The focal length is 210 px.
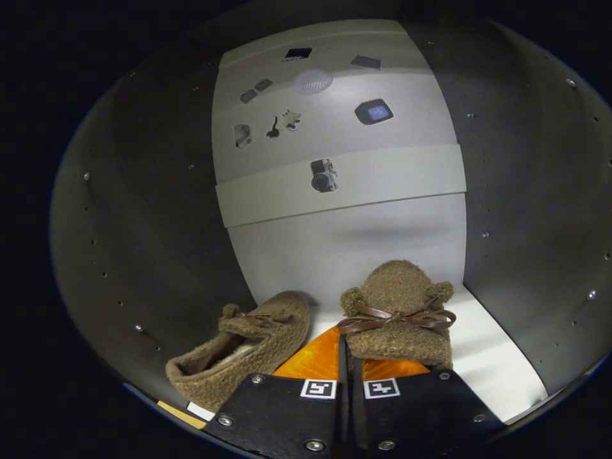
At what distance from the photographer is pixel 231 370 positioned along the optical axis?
4.70 inches

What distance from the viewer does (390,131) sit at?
0.213m

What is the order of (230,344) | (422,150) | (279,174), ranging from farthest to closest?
(279,174) > (422,150) > (230,344)

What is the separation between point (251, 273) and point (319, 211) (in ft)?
0.497

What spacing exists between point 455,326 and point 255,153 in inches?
14.03

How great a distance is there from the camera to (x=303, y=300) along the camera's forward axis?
258 millimetres

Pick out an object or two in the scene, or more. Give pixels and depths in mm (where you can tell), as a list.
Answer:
- back panel (342, 242): 260 mm
- shoe cabinet (527, 191)

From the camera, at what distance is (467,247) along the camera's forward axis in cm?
21.9

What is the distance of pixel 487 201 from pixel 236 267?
0.346m

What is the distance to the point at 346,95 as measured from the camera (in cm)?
21.9

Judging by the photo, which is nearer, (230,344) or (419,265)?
(230,344)

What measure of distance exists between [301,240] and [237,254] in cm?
10.8

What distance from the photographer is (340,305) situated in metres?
0.286

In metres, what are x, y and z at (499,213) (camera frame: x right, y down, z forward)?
(0.186, -0.021, 0.139)

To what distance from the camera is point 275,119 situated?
0.249m

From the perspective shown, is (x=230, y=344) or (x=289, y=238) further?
(x=289, y=238)

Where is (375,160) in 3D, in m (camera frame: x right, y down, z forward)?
(0.079, -0.095, 0.225)

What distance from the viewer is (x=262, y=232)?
0.931 feet
